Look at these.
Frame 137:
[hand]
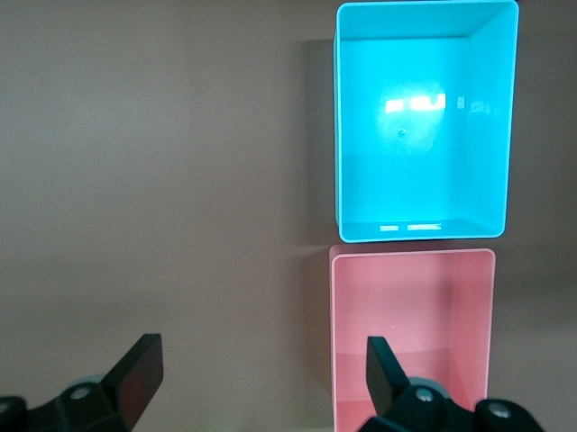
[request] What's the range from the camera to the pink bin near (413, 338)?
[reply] 625 millimeters
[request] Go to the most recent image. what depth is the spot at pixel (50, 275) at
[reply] 598 millimeters
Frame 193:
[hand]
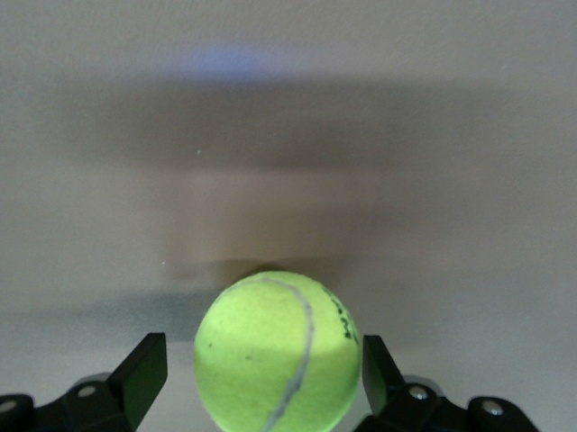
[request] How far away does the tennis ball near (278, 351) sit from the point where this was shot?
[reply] 121 millimeters
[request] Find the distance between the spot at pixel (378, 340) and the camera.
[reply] 141 millimeters
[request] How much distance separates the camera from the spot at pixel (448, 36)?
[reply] 122 millimeters
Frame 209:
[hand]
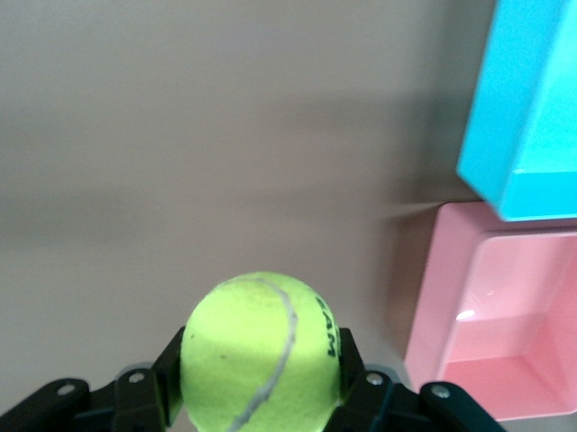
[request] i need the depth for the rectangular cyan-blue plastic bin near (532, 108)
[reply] 308 millimeters
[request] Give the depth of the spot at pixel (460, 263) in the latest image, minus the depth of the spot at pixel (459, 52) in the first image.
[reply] -149 millimeters
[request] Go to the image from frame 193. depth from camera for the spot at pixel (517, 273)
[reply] 185 millimeters
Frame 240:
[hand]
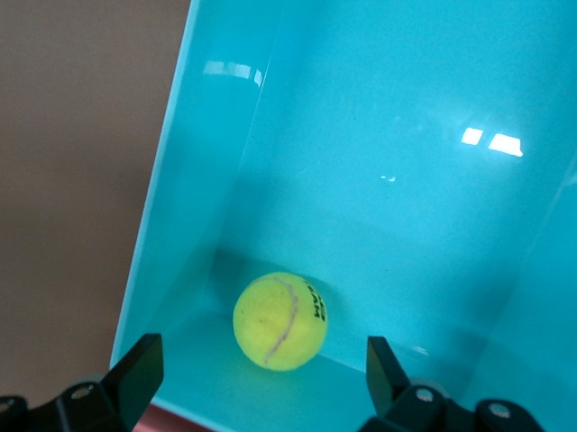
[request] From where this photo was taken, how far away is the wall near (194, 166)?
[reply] 200 millimeters
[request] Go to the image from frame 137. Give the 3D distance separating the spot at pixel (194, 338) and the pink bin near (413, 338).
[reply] 391 millimeters
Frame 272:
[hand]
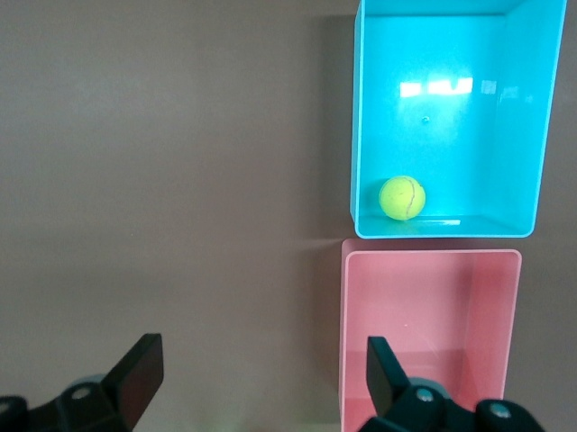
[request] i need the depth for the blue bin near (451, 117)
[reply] 530 millimeters
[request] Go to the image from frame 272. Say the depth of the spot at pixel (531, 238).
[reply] 561 millimeters
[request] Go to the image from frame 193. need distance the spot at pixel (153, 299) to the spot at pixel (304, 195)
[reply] 82 millimeters
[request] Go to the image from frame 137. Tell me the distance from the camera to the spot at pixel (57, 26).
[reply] 541 millimeters
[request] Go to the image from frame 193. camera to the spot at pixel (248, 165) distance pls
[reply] 133 millimeters
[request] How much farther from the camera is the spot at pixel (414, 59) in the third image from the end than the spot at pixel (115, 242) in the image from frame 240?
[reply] 61 millimeters
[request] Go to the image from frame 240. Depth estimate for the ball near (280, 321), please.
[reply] 216 millimeters
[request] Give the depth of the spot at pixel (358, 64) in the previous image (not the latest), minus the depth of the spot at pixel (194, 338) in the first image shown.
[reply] -386 millimeters
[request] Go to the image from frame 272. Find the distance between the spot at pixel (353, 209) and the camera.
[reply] 488 millimeters
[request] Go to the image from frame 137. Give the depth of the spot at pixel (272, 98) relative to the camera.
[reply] 562 millimeters
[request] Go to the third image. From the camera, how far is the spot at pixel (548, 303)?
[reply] 548 millimeters
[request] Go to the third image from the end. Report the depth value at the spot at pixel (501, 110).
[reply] 343 millimeters
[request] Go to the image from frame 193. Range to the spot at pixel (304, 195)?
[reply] 143 millimeters
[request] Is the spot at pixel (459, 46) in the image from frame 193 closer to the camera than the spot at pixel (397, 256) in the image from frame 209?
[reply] yes
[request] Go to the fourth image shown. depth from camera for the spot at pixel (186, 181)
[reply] 198 millimeters
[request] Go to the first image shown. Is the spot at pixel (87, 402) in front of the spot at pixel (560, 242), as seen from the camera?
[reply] yes
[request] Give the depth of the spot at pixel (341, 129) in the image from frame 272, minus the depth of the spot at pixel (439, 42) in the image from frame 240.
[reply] 312 millimeters
